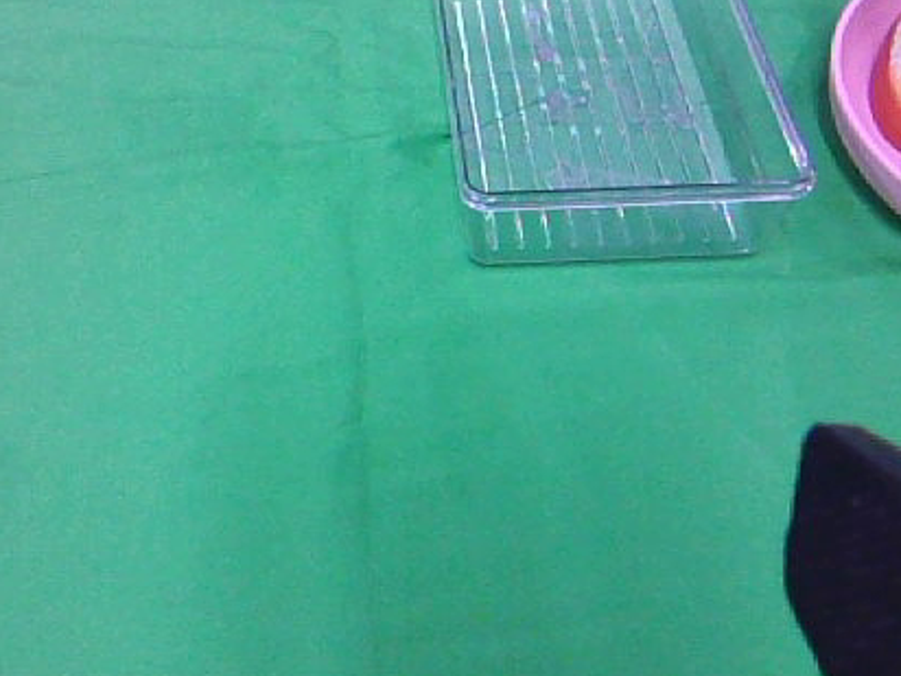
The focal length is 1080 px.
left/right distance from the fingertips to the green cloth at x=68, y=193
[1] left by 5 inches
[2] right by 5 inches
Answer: [1]
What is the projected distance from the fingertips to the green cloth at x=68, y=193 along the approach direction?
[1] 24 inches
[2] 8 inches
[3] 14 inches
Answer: [3]
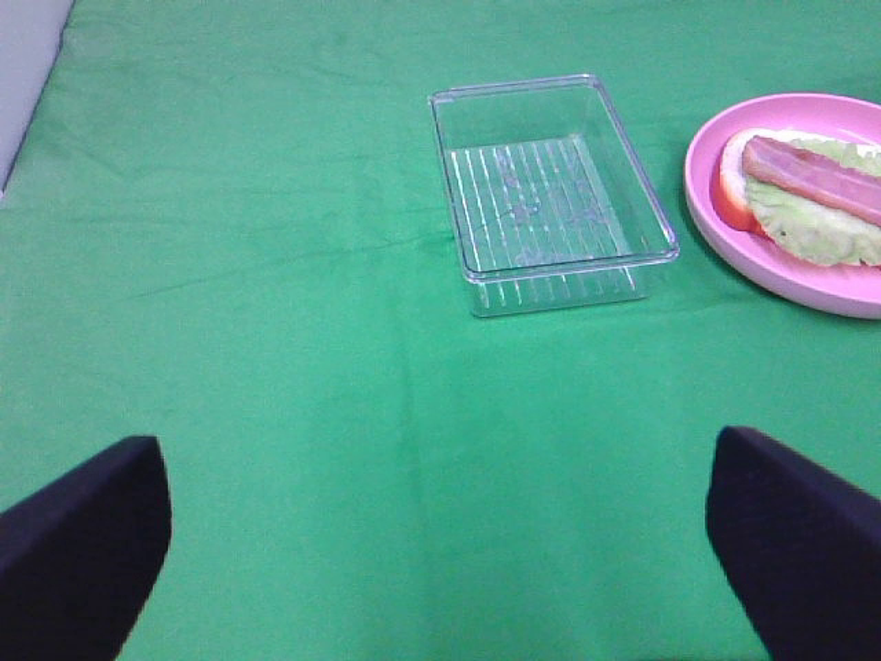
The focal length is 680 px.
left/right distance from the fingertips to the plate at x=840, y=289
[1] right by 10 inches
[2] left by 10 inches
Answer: [1]
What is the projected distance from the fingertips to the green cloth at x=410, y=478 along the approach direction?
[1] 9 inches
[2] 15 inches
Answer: [1]
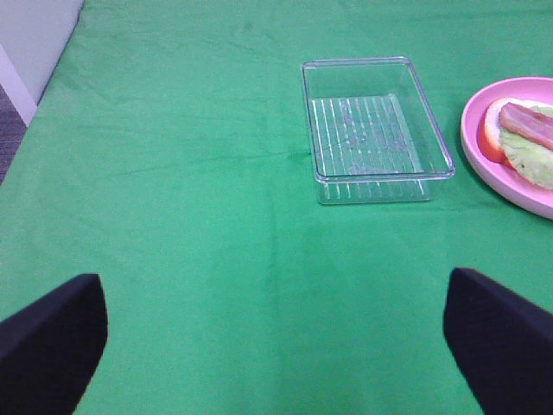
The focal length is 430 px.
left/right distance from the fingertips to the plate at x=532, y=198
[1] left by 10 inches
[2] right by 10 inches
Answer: [2]
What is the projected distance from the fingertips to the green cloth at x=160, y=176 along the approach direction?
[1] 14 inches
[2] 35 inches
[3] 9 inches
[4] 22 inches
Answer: [1]
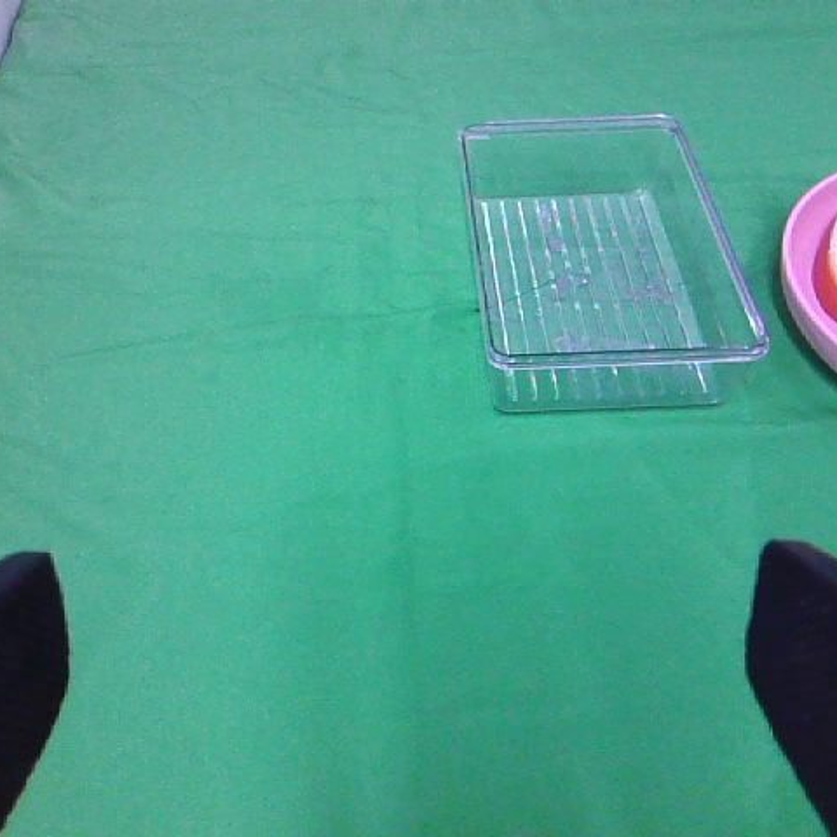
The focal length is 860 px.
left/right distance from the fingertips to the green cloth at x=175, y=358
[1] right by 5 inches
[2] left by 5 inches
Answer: [2]
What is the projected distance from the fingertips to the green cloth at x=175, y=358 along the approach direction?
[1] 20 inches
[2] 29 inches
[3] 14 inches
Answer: [3]
